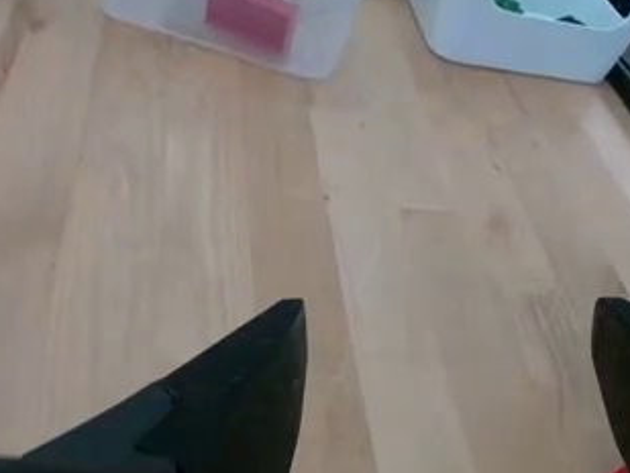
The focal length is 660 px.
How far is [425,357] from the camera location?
316 mm

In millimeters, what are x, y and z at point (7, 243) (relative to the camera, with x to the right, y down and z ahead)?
(-137, 3, 312)

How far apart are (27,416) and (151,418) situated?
0.217 m

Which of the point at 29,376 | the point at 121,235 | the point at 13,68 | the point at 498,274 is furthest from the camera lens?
the point at 13,68

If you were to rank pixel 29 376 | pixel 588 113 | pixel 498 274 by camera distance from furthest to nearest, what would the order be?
1. pixel 588 113
2. pixel 498 274
3. pixel 29 376

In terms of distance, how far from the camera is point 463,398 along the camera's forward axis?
1.000 ft

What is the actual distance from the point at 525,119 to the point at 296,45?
0.591 feet

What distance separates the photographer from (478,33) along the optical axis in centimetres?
49.6

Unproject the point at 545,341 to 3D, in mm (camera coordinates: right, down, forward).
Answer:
(121, 55, 339)

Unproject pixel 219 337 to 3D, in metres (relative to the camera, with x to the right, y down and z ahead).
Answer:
(-0.041, 0.045, 0.301)

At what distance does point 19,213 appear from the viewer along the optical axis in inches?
12.79

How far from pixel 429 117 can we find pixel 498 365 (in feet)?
0.663

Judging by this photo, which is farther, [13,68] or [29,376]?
[13,68]

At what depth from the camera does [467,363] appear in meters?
0.318

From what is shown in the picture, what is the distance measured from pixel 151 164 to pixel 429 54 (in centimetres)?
26.0

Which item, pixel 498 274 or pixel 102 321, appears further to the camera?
pixel 498 274

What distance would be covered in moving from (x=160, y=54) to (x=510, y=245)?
0.255m

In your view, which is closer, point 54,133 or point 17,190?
point 17,190

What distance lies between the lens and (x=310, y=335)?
0.311 metres

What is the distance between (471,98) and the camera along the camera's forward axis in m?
0.489

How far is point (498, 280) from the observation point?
0.363m

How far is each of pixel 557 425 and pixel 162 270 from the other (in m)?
0.200

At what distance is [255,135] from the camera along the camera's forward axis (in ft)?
1.320
